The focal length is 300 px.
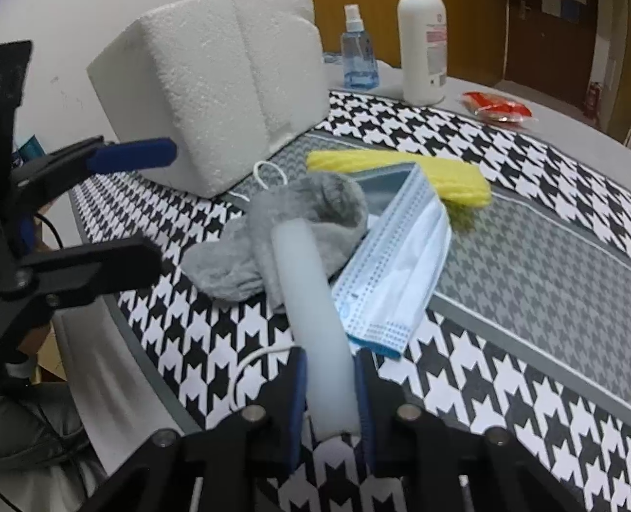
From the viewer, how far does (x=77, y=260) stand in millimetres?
69

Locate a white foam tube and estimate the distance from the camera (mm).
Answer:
[314,299], 132 mm

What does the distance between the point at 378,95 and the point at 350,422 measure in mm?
371

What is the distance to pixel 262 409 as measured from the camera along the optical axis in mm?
77

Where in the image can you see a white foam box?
[212, 76]

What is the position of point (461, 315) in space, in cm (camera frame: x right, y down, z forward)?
(7.2, 2.9, 13.2)

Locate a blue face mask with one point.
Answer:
(397,265)

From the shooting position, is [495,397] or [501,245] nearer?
[495,397]

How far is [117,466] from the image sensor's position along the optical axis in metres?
0.103

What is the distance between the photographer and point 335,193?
0.157 metres

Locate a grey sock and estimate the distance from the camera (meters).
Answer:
[261,221], 0.167 meters

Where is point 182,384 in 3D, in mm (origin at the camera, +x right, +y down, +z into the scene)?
(-71, 65, 134)

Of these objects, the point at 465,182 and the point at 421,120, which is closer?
the point at 465,182

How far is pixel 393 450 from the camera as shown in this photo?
6.2 centimetres

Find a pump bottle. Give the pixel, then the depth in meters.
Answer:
[421,47], 0.245 meters

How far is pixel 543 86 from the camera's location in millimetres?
2254

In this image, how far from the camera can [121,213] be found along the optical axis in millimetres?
268

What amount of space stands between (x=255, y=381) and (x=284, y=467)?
71mm

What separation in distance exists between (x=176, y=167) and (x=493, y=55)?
3.268 m

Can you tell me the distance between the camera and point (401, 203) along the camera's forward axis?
141mm

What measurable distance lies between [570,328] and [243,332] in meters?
0.177

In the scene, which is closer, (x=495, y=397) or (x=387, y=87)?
(x=495, y=397)

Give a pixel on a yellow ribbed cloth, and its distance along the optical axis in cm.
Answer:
(453, 182), 15.9 cm
